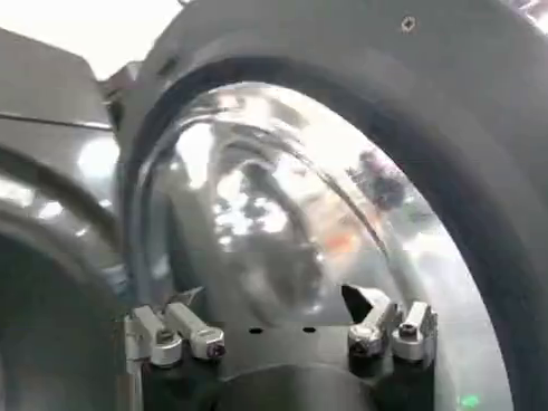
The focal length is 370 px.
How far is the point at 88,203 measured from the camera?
0.471 m

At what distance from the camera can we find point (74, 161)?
1.572ft

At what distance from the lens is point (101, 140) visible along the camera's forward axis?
0.546 meters

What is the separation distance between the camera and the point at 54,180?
1.477 ft

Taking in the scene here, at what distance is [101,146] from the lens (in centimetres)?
53.7
